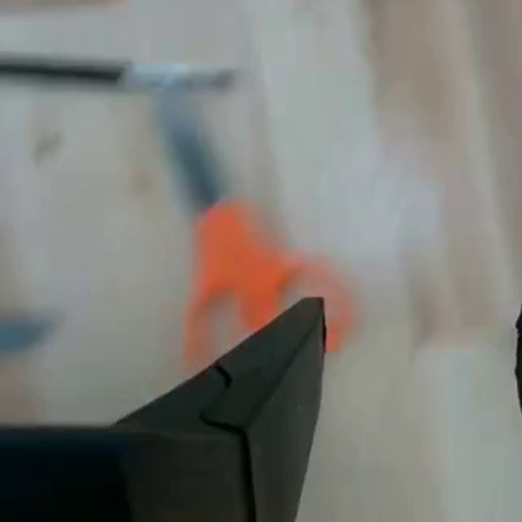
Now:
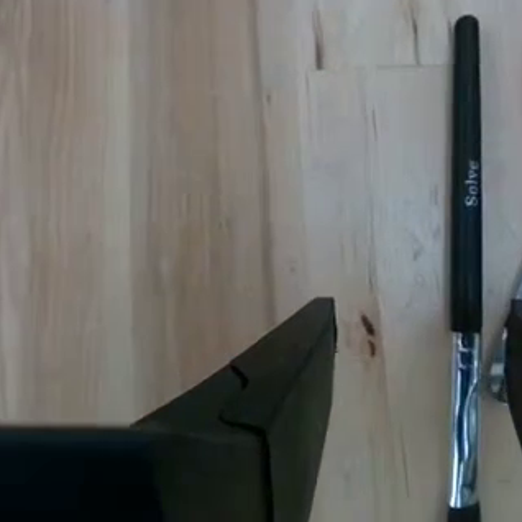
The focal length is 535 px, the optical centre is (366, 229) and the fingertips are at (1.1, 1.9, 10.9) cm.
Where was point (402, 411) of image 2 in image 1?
out of view
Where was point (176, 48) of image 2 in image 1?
[499, 73]
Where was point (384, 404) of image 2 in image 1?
out of view
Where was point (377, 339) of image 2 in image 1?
out of view
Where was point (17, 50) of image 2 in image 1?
[403, 81]
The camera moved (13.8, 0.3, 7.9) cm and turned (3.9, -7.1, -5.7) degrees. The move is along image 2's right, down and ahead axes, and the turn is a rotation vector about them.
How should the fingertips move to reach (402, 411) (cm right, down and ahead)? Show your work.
In image 1: out of view, so can't triangulate
Depth by eye: about 13.0 cm
Right of the camera = (x - centre x) * depth / focal length = (402 - 366) * 13.0 / 535 = 0.9 cm
Down from the camera = (y - centre y) * depth / focal length = (411 - 229) * 13.0 / 535 = 4.4 cm
From the fingertips = (right, down, depth) - fingertips = (0.9, 4.4, 13.0) - (1.1, 1.9, 10.9) = (-0.2, 2.5, 2.1) cm
Would the fingertips close on that exact spot? no
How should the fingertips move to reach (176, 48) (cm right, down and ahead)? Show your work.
In image 1: (499, 73)
Lens distortion: small
Without the rotation = (499, 73) rotated by (-3.9, 7.1, 5.7) degrees = (583, 124)
Shift in x = 583 - 176 = 407 px
Pixels from centre = 583 - 366 = 217 px
Depth = (focal length * move right - pixels from centre * move ahead) / shift = (535 * 13.8 - 217 * 7.9) / 407 = (7383 - 1714.3) / 407 = 5668.7 / 407 = 13.9 cm
Right of the camera = (x - centre x) * depth / focal length = (176 - 366) * 13.9 / 535 = -4.9 cm
Down from the camera = (y - centre y) * depth / focal length = (48 - 229) * 13.9 / 535 = -4.7 cm
From the fingertips = (right, down, depth) - fingertips = (-4.9, -4.7, 13.9) - (1.1, 1.9, 10.9) = (-6.0, -6.6, 3.0) cm
Would the fingertips close on that exact spot? no
